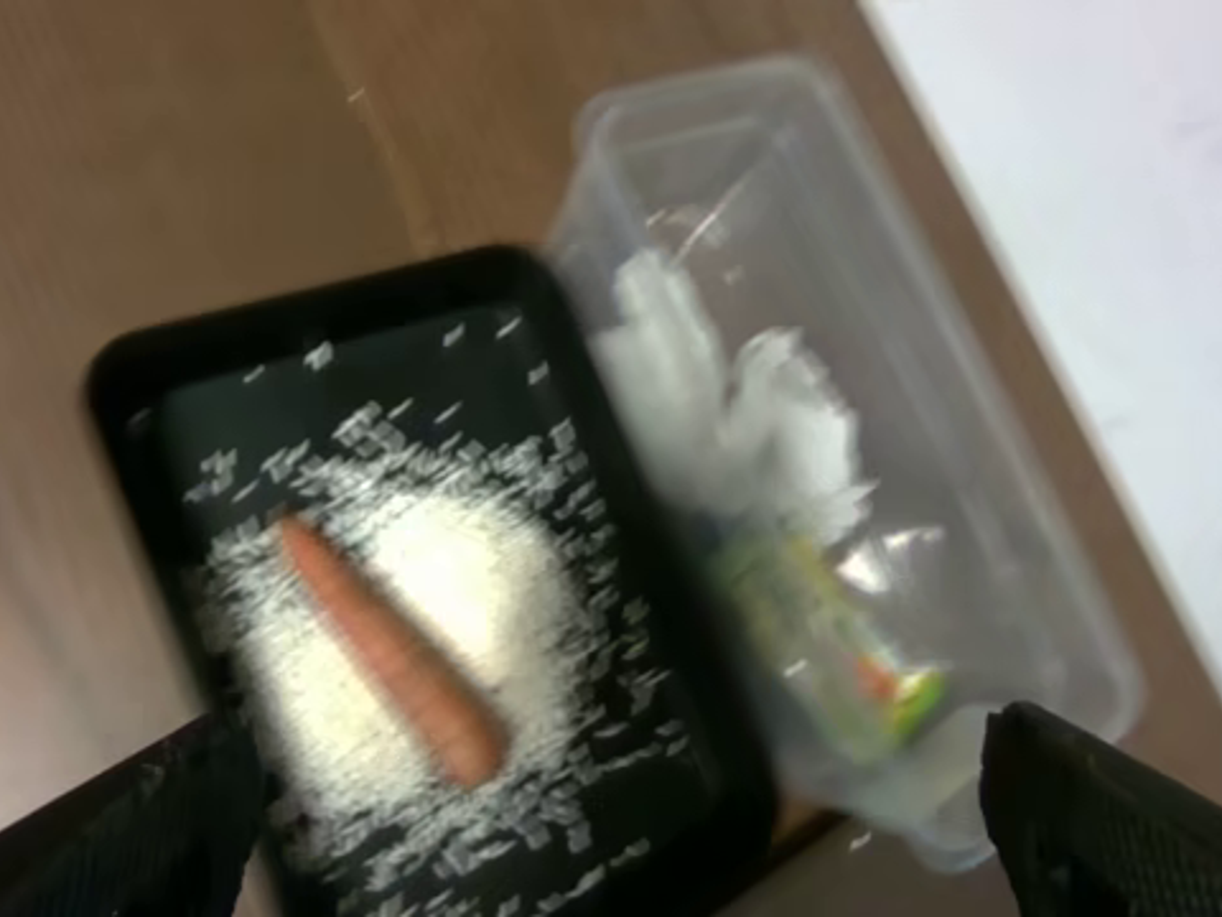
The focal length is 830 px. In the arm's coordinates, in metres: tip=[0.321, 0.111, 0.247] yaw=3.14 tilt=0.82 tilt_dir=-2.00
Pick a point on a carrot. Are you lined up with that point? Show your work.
Carrot: pixel (436, 701)
Where the gripper would land if it went straight down: (347, 708)
Error right in the picture ≈ 0.029 m
Error up in the picture ≈ 0.003 m
Picture right, in the arm's axes = (cos(yaw), sin(yaw)) = (cos(3.14), sin(3.14)) = (-1.000, 0.002)
Picture up, in the arm's axes = (-sin(yaw), cos(yaw)) = (-0.002, -1.000)
Move = error right × picture right + error up × picture up = 0.029 × (-1.000, 0.002) + 0.003 × (-0.002, -1.000) = (-0.029, -0.003) m
New position = tip + move = (0.321, 0.111) + (-0.029, -0.003) = (0.292, 0.108) m
Distance to move = √((-0.029)² + (-0.003)²) = 0.029 m
Lined up (within 0.02 m)? 0.029 ≥ 0.02, so no
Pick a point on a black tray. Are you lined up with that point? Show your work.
Black tray: pixel (182, 408)
Where the gripper would land if it went straight down: (347, 708)
Error right in the picture ≈ -0.072 m
Error up in the picture ≈ 0.112 m
Picture right, in the arm's axes = (cos(yaw), sin(yaw)) = (cos(3.14), sin(3.14)) = (-1.000, 0.002)
Picture up, in the arm's axes = (-sin(yaw), cos(yaw)) = (-0.002, -1.000)
Move = error right × picture right + error up × picture up = -0.072 × (-1.000, 0.002) + 0.112 × (-0.002, -1.000) = (0.072, -0.112) m
New position = tip + move = (0.321, 0.111) + (0.072, -0.112) = (0.393, -0.001) m
Distance to move = √(0.072² + (-0.112)²) = 0.133 m
Lined up (within 0.02 m)? 0.133 ≥ 0.02, so no
